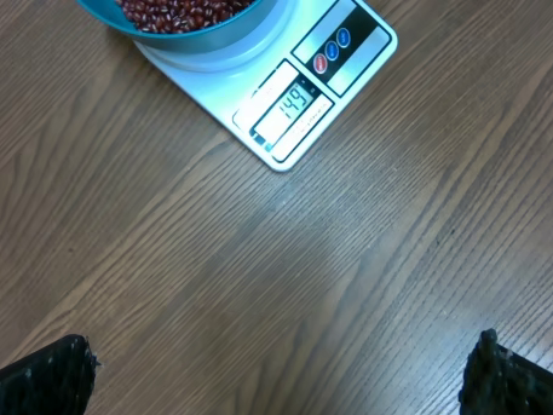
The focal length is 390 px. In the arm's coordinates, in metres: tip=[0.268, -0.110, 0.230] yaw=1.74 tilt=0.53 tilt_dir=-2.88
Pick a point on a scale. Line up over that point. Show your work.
Scale: at (295, 103)
Spot straight below the gripper: (297, 278)
Offset right in the picture ~ -0.002 m
Offset up in the picture ~ 0.143 m
Picture right, in the arm's axes = (cos(yaw), sin(yaw)) = (cos(1.74), sin(1.74)) = (-0.168, 0.986)
Picture up, in the arm's axes = (-sin(yaw), cos(yaw)) = (-0.986, -0.168)
Move = offset right * picture right + offset up * picture up = -0.002 * (-0.168, 0.986) + 0.143 * (-0.986, -0.168) = (-0.141, -0.026) m
New position = tip + move = (0.268, -0.110) + (-0.141, -0.026) = (0.127, -0.136) m
Distance to move = sqrt((-0.141)**2 + (-0.026)**2) = 0.143 m
Lined up before moving (within 0.02 m)? 0.143 >= 0.02, so no
